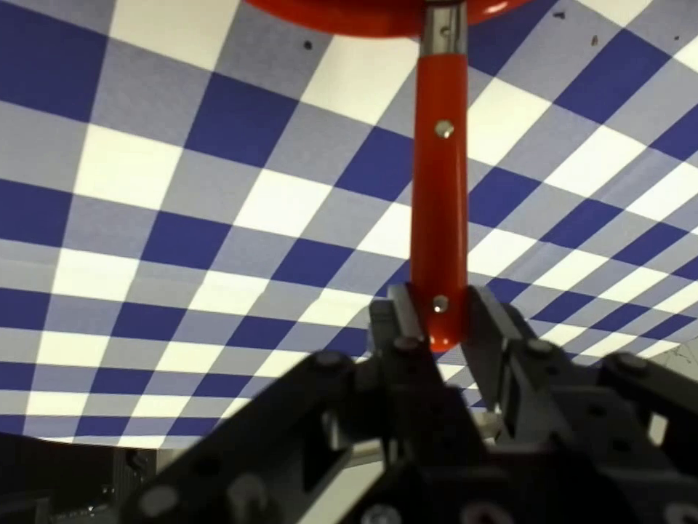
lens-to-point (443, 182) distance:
15.6 cm.
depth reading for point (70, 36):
19.9 cm.
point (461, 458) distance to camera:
8.7 cm.
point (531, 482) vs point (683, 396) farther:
Point (683, 396).
